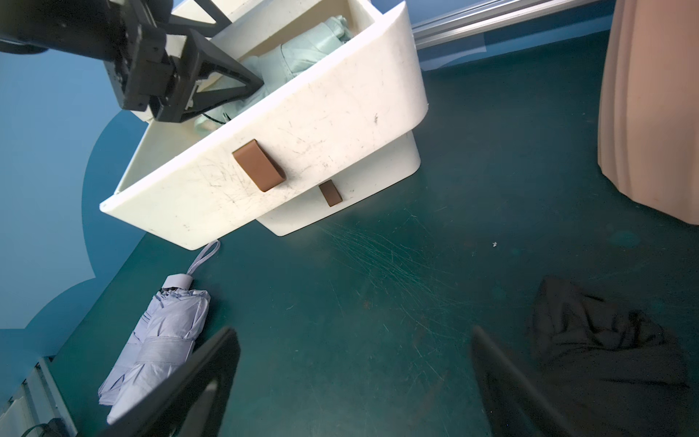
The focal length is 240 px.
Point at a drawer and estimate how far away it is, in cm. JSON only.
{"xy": [185, 193], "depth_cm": 20.2}
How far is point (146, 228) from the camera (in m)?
0.219
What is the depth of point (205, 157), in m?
0.184
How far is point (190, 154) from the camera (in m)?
0.184
